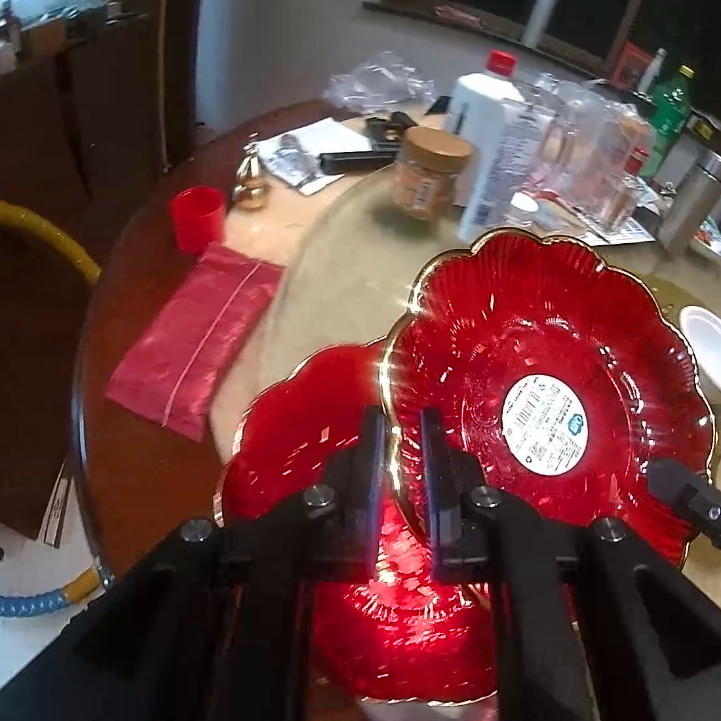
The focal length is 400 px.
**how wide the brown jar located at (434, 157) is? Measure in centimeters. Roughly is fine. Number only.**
6

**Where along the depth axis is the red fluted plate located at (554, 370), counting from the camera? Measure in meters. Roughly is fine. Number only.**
0.17

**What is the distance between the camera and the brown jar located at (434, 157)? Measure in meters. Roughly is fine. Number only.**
0.36

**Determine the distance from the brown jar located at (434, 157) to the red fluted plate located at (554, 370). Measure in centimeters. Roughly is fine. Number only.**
26

